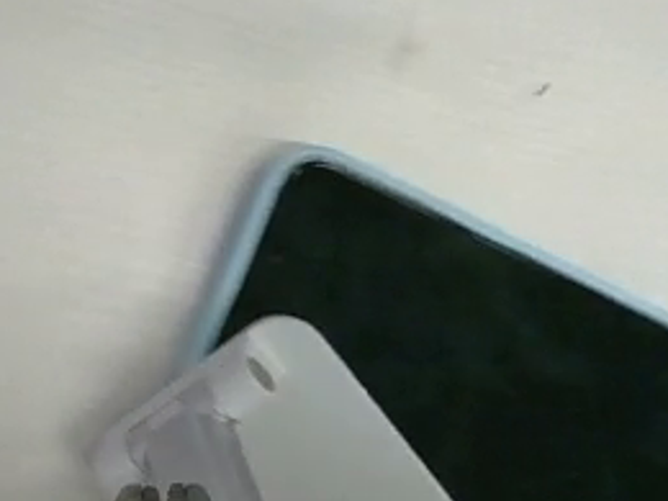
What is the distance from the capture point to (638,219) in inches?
12.44

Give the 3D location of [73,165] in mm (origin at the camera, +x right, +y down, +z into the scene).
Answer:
(-63, -20, 266)

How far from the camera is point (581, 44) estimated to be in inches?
12.36

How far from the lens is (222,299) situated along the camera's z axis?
26.7cm

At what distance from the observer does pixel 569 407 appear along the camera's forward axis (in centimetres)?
29.4

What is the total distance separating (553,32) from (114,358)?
0.476 ft

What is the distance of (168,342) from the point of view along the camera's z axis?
0.270 m

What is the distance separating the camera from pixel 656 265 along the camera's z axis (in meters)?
0.317

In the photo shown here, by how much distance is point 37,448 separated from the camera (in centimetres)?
25.7

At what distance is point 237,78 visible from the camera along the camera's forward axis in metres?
0.281

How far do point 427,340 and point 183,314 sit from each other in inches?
2.42

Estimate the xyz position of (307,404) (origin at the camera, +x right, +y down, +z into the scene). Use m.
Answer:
(-0.007, 0.034, 0.247)

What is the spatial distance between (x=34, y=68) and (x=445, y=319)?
118 millimetres

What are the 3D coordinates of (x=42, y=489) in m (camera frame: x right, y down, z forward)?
(-0.070, 0.057, 0.256)

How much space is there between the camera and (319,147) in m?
0.287

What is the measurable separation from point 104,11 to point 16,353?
85mm

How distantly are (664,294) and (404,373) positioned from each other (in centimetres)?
8.3
